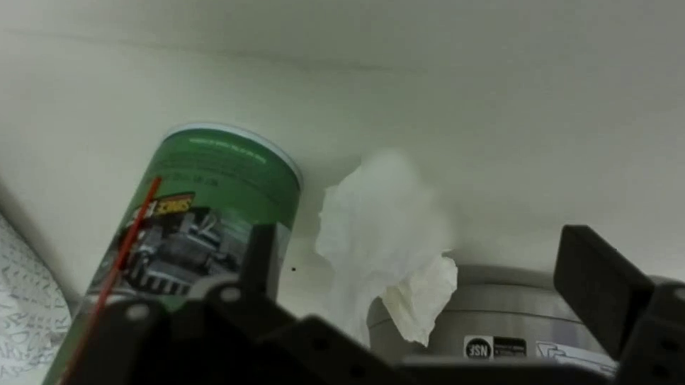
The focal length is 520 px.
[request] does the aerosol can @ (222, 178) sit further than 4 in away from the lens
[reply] Yep
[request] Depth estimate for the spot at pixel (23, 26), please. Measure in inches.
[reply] 6.9 in
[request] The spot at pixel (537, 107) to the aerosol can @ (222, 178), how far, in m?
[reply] 0.110 m
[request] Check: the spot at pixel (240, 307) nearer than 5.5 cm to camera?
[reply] Nope
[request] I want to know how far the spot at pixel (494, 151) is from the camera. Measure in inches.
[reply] 7.4 in
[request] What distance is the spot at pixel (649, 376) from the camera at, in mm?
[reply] 85 mm
